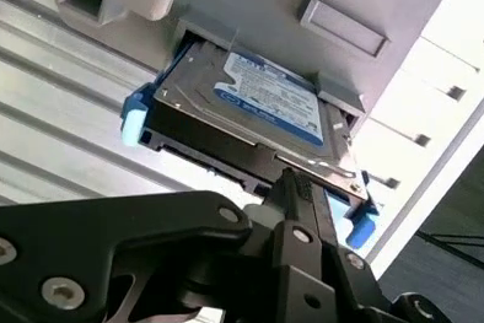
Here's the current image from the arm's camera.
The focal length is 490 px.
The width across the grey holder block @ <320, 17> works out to 1.8cm.
